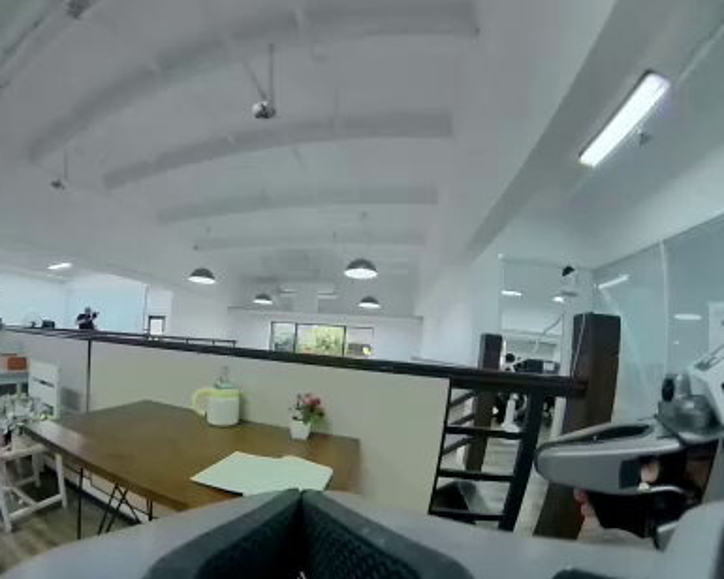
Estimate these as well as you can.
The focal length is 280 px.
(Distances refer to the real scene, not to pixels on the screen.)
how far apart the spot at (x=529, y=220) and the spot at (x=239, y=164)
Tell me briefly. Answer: Looks like 3.85 m.
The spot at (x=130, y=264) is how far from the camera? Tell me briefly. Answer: About 3.93 m.
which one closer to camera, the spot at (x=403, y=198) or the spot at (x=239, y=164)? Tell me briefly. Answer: The spot at (x=239, y=164), by the look of it.
